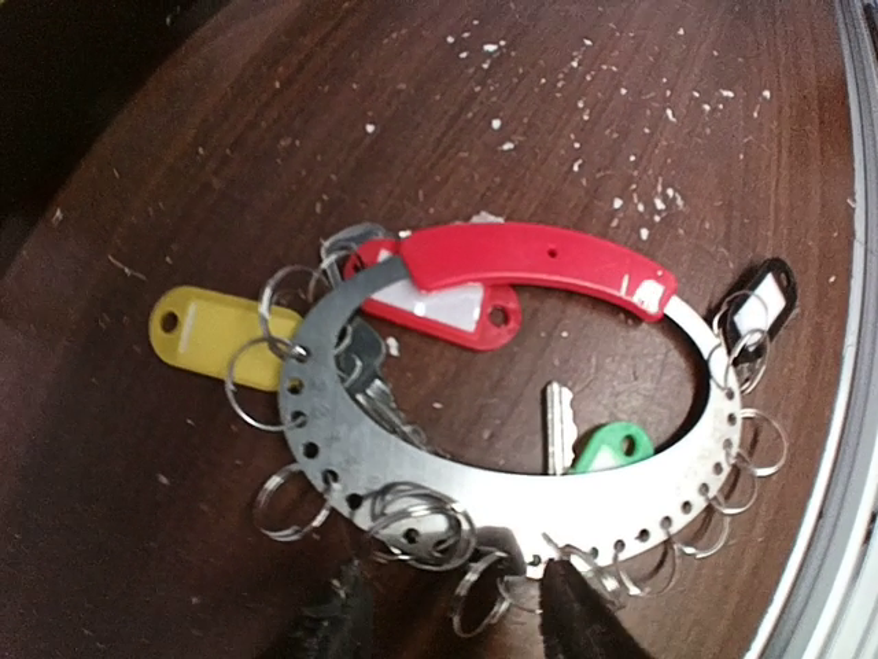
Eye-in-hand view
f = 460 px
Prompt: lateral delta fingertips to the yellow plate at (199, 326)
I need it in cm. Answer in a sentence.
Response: Relative to the jaws, the side-to-side position of the yellow plate at (199, 326) is 7.0 cm to the left.

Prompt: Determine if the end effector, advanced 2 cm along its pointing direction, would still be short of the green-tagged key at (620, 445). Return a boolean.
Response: true

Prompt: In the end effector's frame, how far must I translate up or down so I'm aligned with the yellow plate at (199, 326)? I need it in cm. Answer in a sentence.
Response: The up/down move of the end effector in its own frame that lines it up with the yellow plate at (199, 326) is 4.4 cm up.

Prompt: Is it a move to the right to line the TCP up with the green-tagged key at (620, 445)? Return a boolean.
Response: true

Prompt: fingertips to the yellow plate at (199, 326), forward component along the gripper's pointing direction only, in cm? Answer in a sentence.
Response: The approach depth from the fingertips to the yellow plate at (199, 326) is about 3.9 cm.

